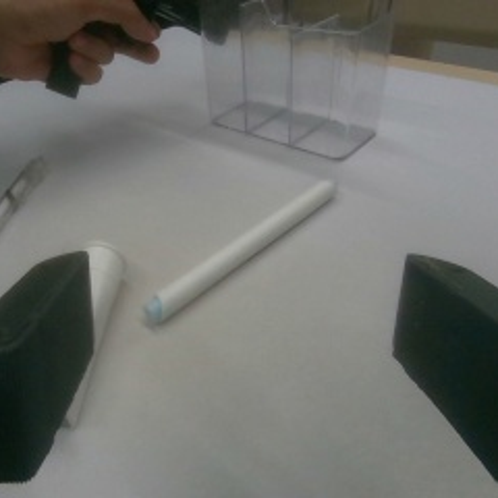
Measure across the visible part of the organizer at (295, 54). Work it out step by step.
True size ~ 13.2 cm
Edges: (208, 79), (382, 79)
Size in pixels = 382 - 208 = 174 px
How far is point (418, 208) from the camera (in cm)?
27.1
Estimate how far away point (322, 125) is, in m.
0.31
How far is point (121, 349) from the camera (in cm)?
20.8
